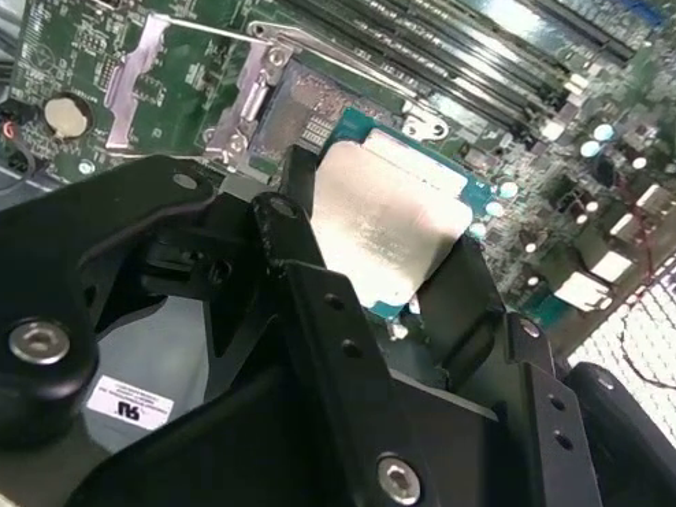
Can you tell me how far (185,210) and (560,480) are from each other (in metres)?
0.074

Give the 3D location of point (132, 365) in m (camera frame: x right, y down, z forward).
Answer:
(-0.085, 0.046, 0.225)

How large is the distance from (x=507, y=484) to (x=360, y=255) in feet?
0.258

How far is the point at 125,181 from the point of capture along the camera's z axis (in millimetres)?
95

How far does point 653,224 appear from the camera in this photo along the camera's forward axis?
0.860 ft

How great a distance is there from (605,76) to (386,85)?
0.325 ft

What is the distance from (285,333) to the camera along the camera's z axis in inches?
3.30

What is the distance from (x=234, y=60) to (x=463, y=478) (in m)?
0.217

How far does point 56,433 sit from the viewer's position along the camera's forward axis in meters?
0.061

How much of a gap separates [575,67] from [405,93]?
0.076 m

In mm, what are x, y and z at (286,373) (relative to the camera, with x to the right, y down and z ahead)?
(-8, 18, 80)

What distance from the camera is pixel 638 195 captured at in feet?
0.849

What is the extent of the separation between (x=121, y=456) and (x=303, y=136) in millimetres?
215

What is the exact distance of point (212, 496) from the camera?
0.059m

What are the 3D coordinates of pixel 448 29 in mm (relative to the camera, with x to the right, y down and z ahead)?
(48, -97, 233)

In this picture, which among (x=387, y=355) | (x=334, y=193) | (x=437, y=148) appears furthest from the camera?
(x=387, y=355)

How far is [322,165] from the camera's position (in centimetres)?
13.4

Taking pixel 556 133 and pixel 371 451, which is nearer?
pixel 371 451

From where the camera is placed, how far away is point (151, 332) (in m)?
0.242

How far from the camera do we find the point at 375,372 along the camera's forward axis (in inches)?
3.01

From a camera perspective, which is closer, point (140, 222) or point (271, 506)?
point (271, 506)

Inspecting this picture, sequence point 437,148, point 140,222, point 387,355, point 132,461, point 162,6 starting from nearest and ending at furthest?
point 132,461, point 140,222, point 162,6, point 437,148, point 387,355

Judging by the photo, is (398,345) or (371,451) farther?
(398,345)
